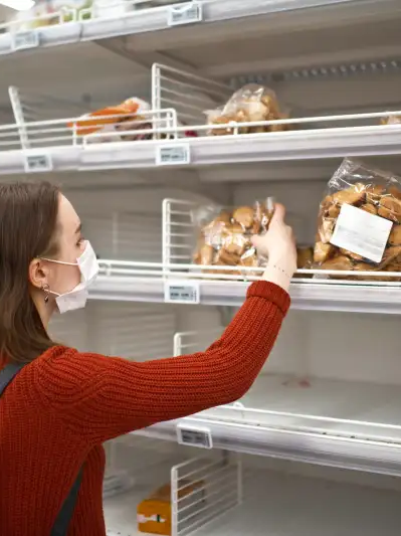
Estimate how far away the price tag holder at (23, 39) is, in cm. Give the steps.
Opposite edges: (11, 42), (39, 38)
True size ≈ 8.5 cm
Size in pixels = √((39 − 11)² + (42 − 38)²) = 28 px
Focal length ≈ 690 px
Depth = focal length × true size / size in pixels = 690 × 8.5 / 28 = 209.5 cm
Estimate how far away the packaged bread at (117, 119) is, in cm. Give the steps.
Opposite edges: (69, 124), (151, 115)
True size ≈ 24.0 cm
Size in pixels = √((151 − 69)² + (124 − 115)²) = 82 px
Depth = focal length × true size / size in pixels = 690 × 24.0 / 82 = 202.0 cm
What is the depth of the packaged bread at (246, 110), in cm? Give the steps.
Opposite edges: (207, 120), (286, 114)
True size ≈ 22.0 cm
Size in pixels = √((286 − 207)² + (120 − 114)²) = 79 px
Depth = focal length × true size / size in pixels = 690 × 22.0 / 79 = 192.2 cm
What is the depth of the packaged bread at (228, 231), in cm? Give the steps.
Opposite edges: (192, 258), (266, 258)
True size ≈ 20.4 cm
Size in pixels = 266 − 192 = 74 px
Depth = focal length × true size / size in pixels = 690 × 20.4 / 74 = 190.2 cm
